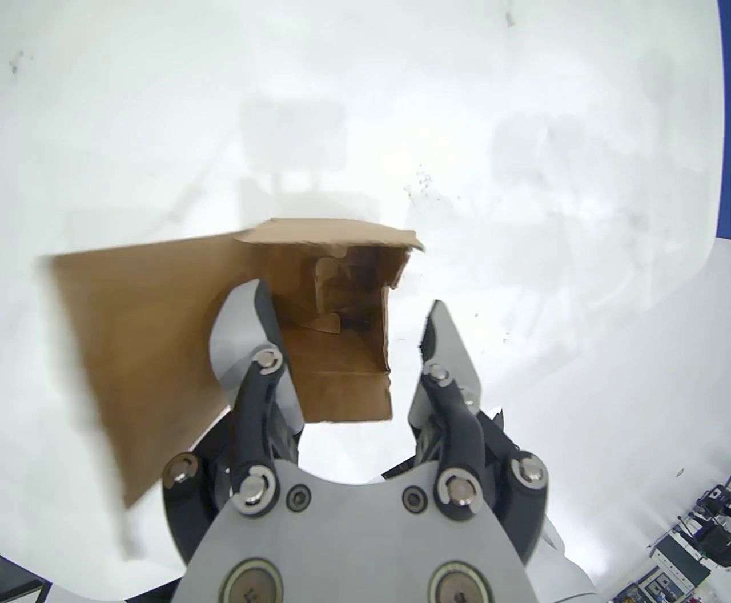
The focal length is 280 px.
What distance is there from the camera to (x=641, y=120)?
0.24 meters

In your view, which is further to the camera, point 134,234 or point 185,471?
point 134,234

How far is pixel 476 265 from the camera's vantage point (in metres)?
0.25

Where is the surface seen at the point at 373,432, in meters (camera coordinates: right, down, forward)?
(0.019, 0.135, 0.299)

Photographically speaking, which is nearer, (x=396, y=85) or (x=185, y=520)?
(x=185, y=520)

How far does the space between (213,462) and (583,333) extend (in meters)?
0.41

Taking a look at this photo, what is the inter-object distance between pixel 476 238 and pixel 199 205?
0.22 m

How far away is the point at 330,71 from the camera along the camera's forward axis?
0.17 meters

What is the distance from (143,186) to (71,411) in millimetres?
196

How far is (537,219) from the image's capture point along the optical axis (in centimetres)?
25.1

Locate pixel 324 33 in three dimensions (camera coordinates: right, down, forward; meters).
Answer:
(-0.020, -0.175, 0.164)

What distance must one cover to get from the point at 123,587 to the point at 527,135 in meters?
0.66

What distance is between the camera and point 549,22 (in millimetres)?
190

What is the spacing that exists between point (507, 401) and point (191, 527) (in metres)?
0.36

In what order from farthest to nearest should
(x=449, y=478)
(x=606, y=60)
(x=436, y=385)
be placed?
(x=606, y=60) → (x=436, y=385) → (x=449, y=478)

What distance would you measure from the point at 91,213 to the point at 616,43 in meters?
0.44

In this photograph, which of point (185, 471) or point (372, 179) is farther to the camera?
point (372, 179)

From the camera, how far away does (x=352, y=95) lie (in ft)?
0.59

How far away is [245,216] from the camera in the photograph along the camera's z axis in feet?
0.63

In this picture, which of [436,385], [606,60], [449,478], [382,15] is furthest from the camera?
[606,60]

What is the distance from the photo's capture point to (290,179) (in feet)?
0.62

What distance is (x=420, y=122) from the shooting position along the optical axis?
19.7 centimetres

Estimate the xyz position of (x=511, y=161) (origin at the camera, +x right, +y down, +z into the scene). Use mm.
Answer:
(132, -125, 225)
